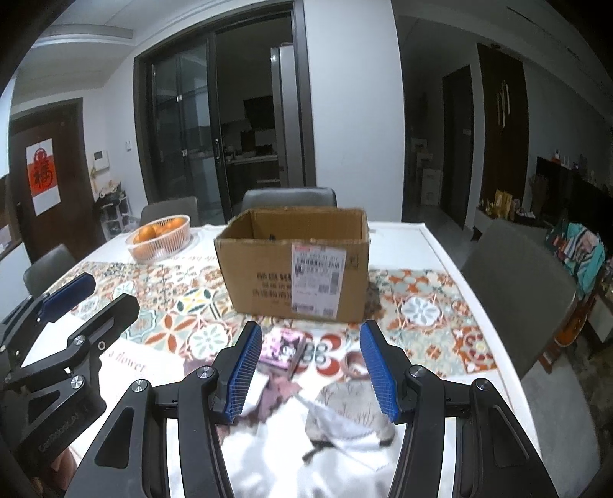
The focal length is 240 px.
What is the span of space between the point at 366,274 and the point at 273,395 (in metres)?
0.20

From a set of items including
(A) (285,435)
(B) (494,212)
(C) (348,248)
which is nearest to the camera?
(A) (285,435)

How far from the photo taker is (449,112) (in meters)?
2.34

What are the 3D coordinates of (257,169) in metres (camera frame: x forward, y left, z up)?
(3.358, 0.803, 1.438)

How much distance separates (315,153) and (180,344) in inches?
54.07

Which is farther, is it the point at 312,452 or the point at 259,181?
the point at 259,181

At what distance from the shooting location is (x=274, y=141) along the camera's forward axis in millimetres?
3355

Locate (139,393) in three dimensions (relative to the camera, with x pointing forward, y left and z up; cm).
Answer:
(5.5, 5.8, -4.4)

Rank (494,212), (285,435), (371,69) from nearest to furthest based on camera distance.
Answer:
(285,435) → (371,69) → (494,212)

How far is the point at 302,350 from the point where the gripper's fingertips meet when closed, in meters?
0.22

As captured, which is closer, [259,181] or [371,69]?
[371,69]

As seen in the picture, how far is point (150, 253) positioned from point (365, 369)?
0.67 m

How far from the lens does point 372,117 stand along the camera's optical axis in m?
1.22

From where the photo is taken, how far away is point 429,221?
2.70 metres

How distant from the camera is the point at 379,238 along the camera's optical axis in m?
0.65

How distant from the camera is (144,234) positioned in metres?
0.64

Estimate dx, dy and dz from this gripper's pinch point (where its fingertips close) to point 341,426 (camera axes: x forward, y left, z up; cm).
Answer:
(8.0, -3.3, -13.9)

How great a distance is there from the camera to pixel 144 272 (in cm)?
57.0

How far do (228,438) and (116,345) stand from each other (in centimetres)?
30.7

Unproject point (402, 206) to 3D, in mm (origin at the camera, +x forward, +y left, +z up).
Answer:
(1482, -624, 389)

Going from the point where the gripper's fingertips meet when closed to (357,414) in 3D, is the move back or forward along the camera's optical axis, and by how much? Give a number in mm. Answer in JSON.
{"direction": "forward", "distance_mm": 95}

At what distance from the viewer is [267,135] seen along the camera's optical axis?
3299 millimetres

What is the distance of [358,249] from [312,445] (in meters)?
0.25

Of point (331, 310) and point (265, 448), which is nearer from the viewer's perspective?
point (265, 448)

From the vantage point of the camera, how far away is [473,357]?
27.6 cm

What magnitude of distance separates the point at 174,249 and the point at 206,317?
0.37 m

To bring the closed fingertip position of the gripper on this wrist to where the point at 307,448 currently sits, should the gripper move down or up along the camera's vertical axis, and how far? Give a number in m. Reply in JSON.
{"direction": "down", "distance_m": 0.167}
